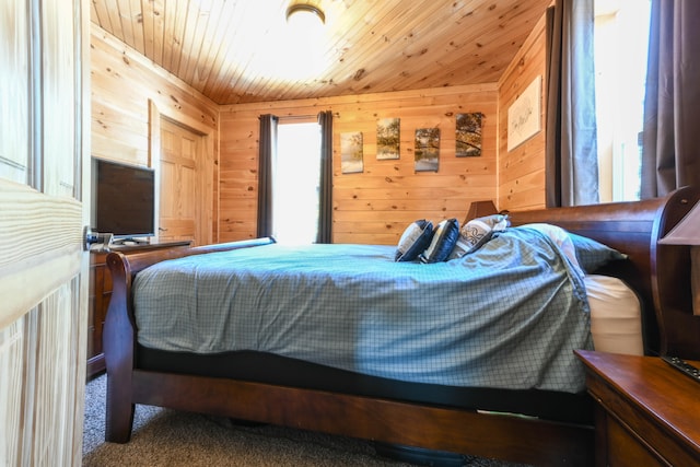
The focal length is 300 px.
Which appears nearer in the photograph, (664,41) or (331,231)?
(664,41)

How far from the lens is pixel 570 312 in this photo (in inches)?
39.6

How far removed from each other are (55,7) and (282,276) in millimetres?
947

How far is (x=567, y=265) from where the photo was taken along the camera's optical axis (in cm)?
108

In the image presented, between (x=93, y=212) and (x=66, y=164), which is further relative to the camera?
(x=93, y=212)

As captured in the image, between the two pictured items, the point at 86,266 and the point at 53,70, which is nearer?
the point at 53,70

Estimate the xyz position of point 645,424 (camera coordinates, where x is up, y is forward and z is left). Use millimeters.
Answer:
(-423, 666, -654)

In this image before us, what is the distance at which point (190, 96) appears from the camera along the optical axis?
12.0 ft

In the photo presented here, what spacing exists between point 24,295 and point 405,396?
109 cm

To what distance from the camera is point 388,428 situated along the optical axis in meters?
1.12

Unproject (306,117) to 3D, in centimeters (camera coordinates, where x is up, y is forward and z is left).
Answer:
(154, 400, 57)

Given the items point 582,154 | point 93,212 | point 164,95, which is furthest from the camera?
point 164,95

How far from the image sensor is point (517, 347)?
1022 millimetres

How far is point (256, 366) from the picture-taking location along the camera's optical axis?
4.10 ft

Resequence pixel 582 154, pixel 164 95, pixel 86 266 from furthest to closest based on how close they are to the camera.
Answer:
1. pixel 164 95
2. pixel 582 154
3. pixel 86 266

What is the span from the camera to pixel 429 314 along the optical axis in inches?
42.4

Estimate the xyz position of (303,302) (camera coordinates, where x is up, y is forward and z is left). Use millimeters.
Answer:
(-271, 1184, 183)

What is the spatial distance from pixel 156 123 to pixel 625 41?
3.93m

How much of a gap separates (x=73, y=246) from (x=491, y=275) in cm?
122

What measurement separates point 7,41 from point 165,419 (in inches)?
67.4

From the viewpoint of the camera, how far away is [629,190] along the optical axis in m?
1.84

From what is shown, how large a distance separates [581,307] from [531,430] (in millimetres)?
451

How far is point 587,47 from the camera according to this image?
73.0 inches
